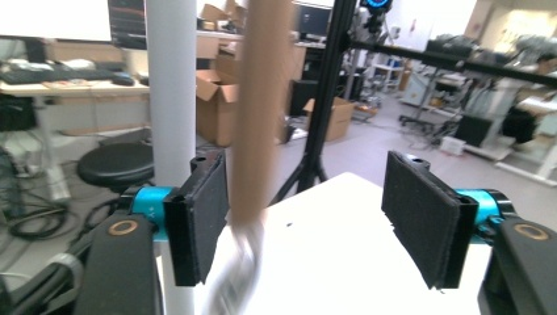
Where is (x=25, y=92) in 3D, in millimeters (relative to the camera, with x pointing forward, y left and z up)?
(1125, 1007, 258)

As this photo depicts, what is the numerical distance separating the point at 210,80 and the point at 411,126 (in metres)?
2.692

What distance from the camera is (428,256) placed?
3.01 inches

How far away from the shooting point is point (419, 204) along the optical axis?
3.21 inches

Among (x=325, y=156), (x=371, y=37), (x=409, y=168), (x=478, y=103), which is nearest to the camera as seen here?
(x=409, y=168)

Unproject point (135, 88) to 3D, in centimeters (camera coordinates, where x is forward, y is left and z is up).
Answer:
(136.6, 68.7, 33.1)

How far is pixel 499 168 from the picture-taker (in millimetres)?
2868

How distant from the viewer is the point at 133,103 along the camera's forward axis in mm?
1781

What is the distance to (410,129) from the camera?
144.39 inches

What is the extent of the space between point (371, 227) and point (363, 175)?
171.9cm

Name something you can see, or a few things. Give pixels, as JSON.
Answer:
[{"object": "blurred handle", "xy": [260, 99]}]

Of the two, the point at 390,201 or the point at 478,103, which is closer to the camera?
the point at 390,201

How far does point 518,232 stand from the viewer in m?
0.062

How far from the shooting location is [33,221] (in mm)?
1376

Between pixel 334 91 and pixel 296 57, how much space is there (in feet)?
6.832

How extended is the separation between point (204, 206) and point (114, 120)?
196.9 cm

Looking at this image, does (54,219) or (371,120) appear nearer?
(54,219)

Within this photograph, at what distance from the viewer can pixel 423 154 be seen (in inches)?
114.99
